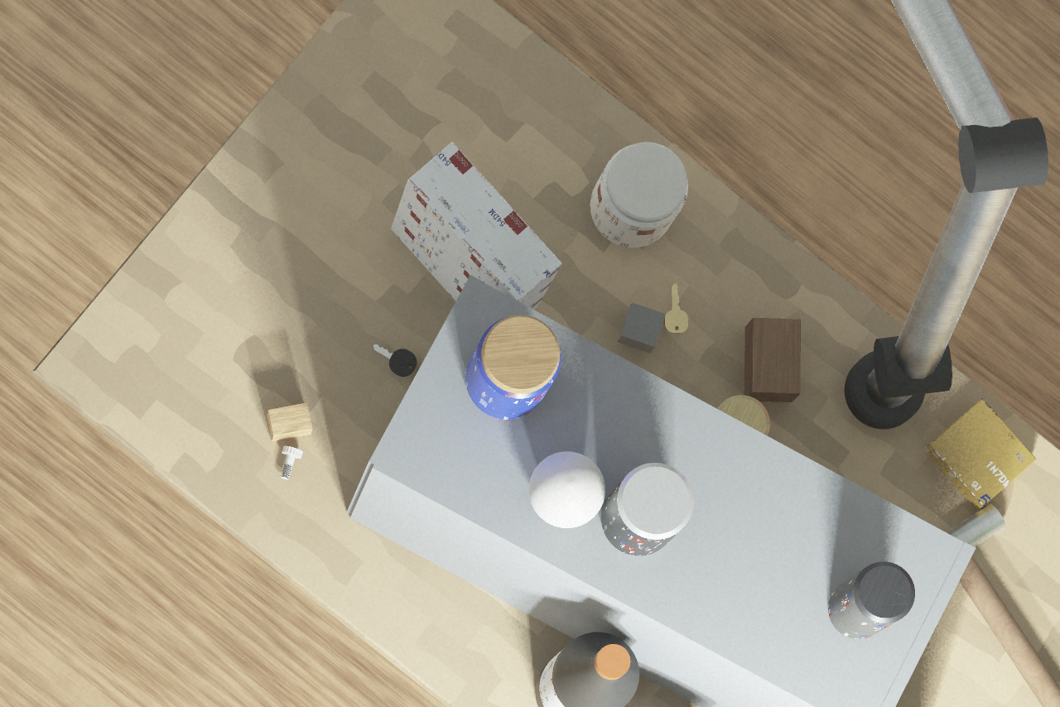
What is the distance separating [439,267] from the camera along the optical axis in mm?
3901

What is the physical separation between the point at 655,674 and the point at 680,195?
0.452 meters

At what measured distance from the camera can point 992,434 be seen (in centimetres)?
395.1

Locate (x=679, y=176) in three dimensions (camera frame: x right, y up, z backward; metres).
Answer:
(0.141, 0.167, -3.869)

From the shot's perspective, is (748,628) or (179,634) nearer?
(748,628)

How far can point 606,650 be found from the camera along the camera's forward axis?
11.817 ft

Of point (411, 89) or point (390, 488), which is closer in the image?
point (390, 488)

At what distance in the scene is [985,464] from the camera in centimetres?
394.5

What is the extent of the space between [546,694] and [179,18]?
3.694 feet

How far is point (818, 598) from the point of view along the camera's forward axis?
360.0 cm

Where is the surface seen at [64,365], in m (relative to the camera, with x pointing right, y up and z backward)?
(-0.444, -0.011, -3.900)

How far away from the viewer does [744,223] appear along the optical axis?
3993mm

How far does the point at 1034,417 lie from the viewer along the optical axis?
4615 millimetres

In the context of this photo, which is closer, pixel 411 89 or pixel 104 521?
pixel 411 89

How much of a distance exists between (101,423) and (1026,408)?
3.964 feet

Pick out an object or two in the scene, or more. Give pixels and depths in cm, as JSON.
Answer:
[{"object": "jar", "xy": [638, 194], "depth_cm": 386.1}, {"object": "block", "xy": [289, 421], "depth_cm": 387.9}]

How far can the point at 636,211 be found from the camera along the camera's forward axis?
3858 mm

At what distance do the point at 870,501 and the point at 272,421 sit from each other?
0.607 metres
